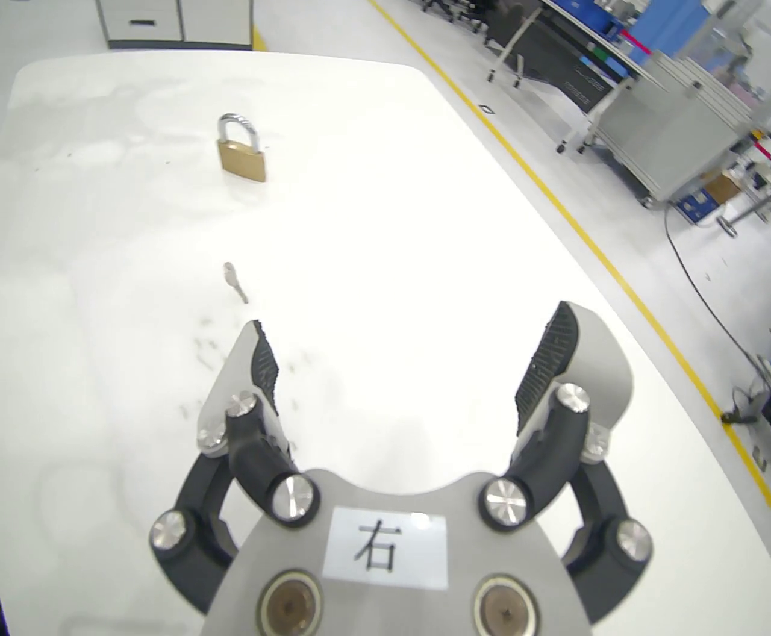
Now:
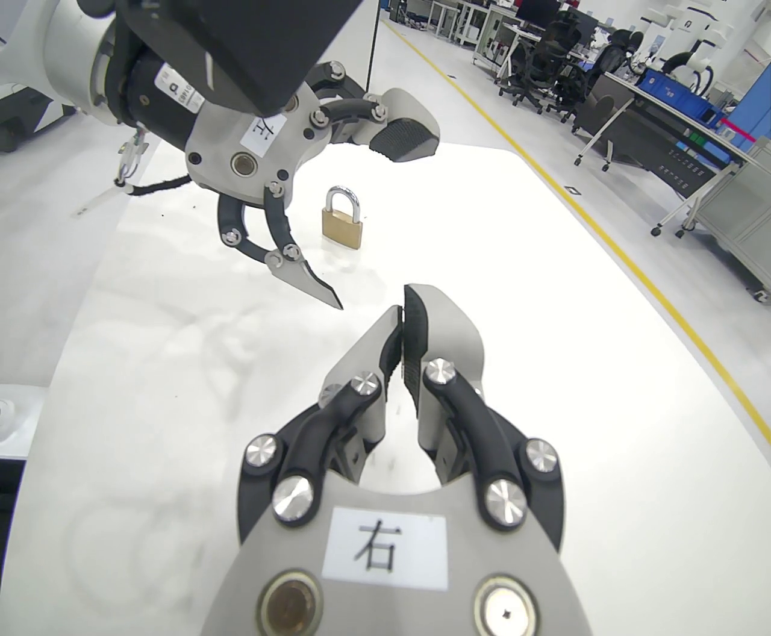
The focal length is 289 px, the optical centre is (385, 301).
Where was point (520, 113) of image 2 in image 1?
[431, 21]
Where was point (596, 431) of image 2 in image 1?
[490, 320]
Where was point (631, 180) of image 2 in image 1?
[540, 97]
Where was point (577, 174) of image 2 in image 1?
[490, 92]
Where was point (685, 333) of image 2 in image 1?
[582, 240]
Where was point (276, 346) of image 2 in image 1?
[195, 289]
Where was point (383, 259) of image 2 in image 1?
[292, 190]
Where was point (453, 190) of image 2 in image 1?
[358, 111]
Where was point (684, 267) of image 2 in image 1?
[583, 181]
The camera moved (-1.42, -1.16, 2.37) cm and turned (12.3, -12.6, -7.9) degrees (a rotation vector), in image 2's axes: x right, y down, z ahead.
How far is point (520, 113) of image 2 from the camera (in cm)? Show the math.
In image 1: (431, 21)
Lens distortion: too large to triangulate
Depth ≈ 326.2 cm
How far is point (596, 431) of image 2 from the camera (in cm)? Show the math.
In image 1: (490, 320)
Lens distortion: too large to triangulate
Depth ≈ 22.8 cm
